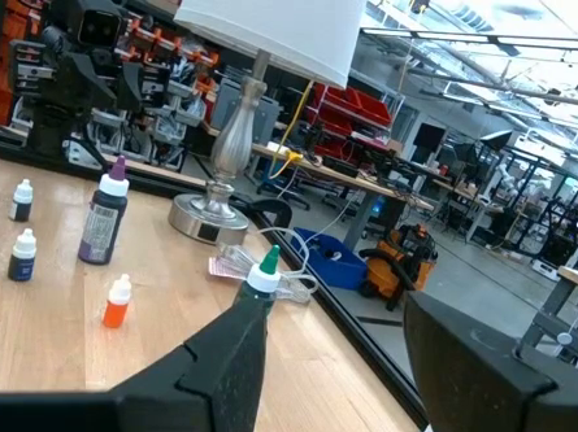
### Ignore everything else; how wide is the purple-capped bottle located at x=107, y=208?
[a] 3.3 centimeters [b] 5.4 centimeters
a

### What would a ruler say the purple-capped bottle located at x=107, y=208 is, lengthwise?
[a] 25.2 centimeters [b] 2.6 centimeters [c] 11.9 centimeters [d] 5.6 centimeters
c

### Which is the closer of the two, the white cap located at x=26, y=240 or the tiny white-capped bottle located at x=24, y=193?
[a] the white cap [b] the tiny white-capped bottle
a

